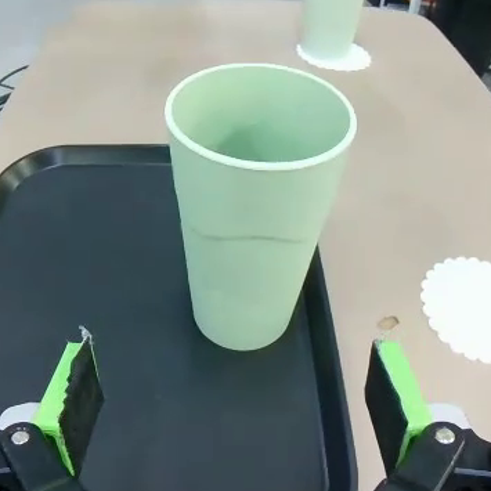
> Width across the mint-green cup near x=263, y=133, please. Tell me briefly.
Best guess: 0.073 metres.
